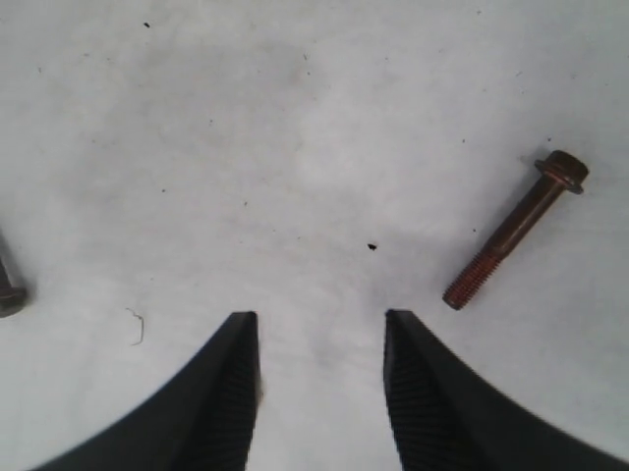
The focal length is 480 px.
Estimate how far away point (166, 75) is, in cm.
23.8
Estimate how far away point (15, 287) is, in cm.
24.8
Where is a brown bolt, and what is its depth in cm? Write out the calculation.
Pixel: (517, 228)
Opposite edges: (456, 276), (577, 159)
Size in the image = √((577 - 456)² + (276 - 159)²) = 168 px
Actual size ≈ 6.5 cm
Distance = focal length · actual size / size in the image = 480 · 6.5 / 168 = 18.6 cm
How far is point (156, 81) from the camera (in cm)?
24.0
